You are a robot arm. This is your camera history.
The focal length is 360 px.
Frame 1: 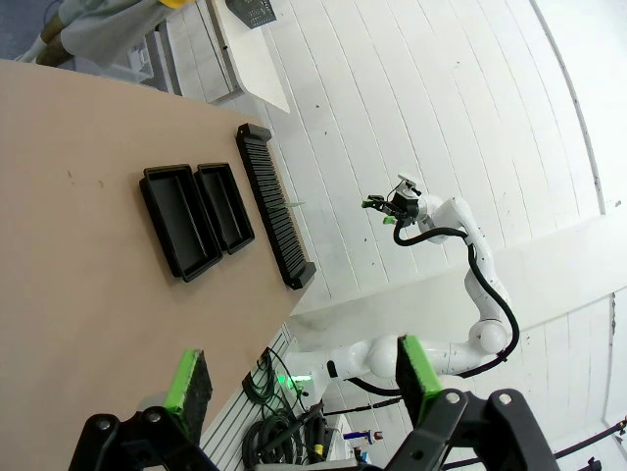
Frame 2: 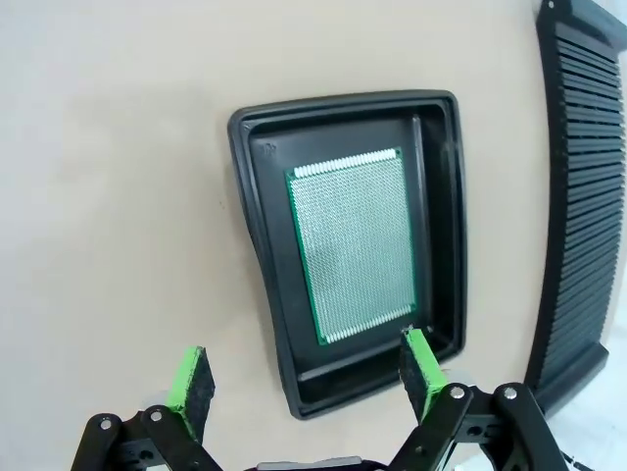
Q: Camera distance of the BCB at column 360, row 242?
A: The range from the camera to the BCB at column 360, row 242 is 0.23 meters.
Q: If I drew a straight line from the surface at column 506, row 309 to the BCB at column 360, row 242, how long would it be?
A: The surface at column 506, row 309 and the BCB at column 360, row 242 sit about 0.18 meters from each other.
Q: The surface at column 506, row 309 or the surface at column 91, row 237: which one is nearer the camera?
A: Between the surface at column 91, row 237 and the surface at column 506, row 309, the nearer to the camera turns out to be the surface at column 91, row 237.
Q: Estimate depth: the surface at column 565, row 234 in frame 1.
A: The surface at column 565, row 234 in frame 1 lies at roughly 1.80 meters from the camera.
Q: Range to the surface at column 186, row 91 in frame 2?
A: As far as I can tell, the surface at column 186, row 91 in frame 2 is 0.17 meters from the camera.
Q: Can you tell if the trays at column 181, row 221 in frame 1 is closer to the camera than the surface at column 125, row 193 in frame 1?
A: no
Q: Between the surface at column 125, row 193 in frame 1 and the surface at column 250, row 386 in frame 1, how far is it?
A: The estimated distance from the surface at column 125, row 193 in frame 1 to the surface at column 250, row 386 in frame 1 is 0.63 meters.
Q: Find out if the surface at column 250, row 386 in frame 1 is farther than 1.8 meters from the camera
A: no
